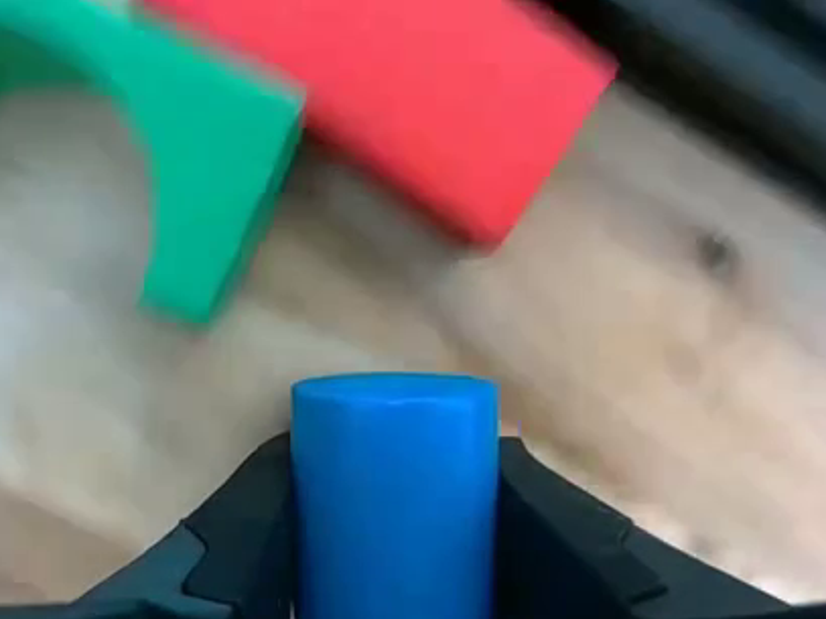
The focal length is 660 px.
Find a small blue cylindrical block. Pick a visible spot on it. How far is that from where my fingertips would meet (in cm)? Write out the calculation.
Where the fingertips would meet: at (401, 477), depth ≈ 10.9 cm
Small blue cylindrical block: at (394, 431), depth ≈ 7.8 cm
Forward = object depth - fingertip depth = 7.8 - 10.9 = -3.1 cm
Right of the fingertips ≈ -0.4 cm
Down from the fingertips ≈ -1.1 cm
Distance = sqrt(forward^2 + right^2 + down^2) = sqrt((-3.1)^2 + (-0.4)^2 + (-1.1)^2) = 3.3 cm
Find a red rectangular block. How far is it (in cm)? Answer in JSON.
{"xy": [453, 86], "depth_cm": 8.1}
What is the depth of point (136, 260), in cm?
9.9
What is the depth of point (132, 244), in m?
0.099
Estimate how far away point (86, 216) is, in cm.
9.8
